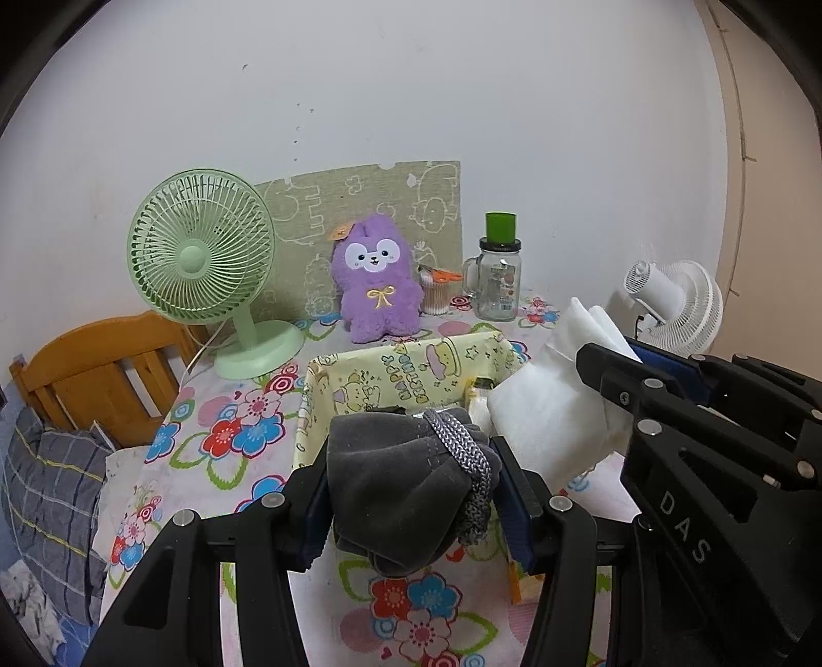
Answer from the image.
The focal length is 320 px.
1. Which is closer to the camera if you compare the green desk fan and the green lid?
The green desk fan.
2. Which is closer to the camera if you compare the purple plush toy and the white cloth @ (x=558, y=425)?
The white cloth.
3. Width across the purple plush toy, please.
120 mm.
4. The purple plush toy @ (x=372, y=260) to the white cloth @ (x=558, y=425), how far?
422 mm.
